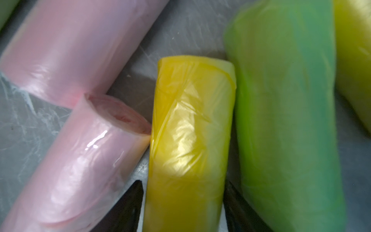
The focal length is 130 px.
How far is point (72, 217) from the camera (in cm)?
6.8
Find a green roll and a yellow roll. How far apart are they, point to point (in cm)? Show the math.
Green roll: pixel (287, 120), depth ≈ 6.7 cm
Yellow roll: pixel (188, 130), depth ≈ 6.6 cm
Gap across the image ≈ 5.1 cm
Depth gap = 6.7 - 6.6 = 0.1 cm
Straight-line distance = √(gap across the image² + depth gap²) = √(5.1² + 0.1²) = 5.1 cm
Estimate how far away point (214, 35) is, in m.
0.107
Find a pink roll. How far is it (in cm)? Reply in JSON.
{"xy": [90, 160], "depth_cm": 6.5}
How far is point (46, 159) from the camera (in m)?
0.069
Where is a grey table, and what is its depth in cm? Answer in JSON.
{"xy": [180, 30], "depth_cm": 10.7}
